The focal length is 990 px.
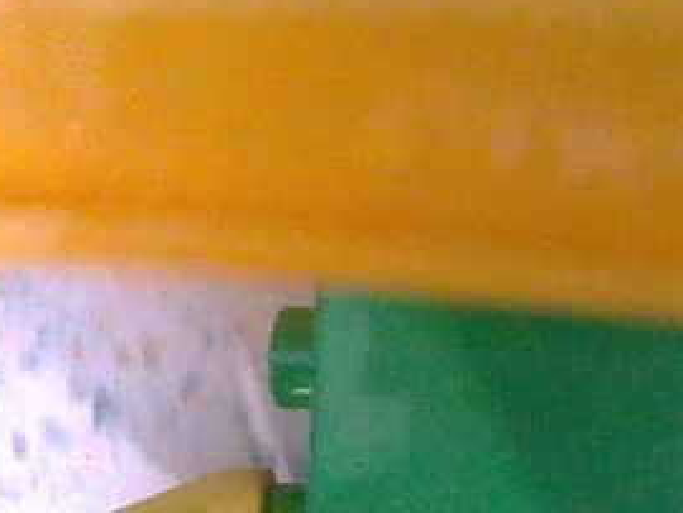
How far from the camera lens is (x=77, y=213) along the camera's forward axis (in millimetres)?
72

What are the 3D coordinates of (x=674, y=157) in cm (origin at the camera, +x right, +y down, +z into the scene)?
(2.1, -0.6, 6.1)

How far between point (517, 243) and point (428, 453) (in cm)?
2.3

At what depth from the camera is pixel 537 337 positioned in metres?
0.082

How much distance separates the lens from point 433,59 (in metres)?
0.060

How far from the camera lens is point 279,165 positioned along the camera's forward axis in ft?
0.223

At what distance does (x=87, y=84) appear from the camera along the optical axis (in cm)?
6.6

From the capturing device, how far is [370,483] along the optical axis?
84 millimetres

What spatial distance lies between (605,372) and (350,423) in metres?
0.022

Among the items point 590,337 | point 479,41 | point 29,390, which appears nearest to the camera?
point 479,41

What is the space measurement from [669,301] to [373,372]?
0.087ft

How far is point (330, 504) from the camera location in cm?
8.5

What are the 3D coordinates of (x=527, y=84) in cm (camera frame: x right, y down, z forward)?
(1.1, -1.1, 6.0)

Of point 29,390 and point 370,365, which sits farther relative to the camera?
point 29,390

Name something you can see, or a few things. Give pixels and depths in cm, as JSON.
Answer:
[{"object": "green brick", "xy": [529, 481], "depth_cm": 8.1}]

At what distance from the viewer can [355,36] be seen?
0.060 m

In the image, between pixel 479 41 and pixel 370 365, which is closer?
pixel 479 41
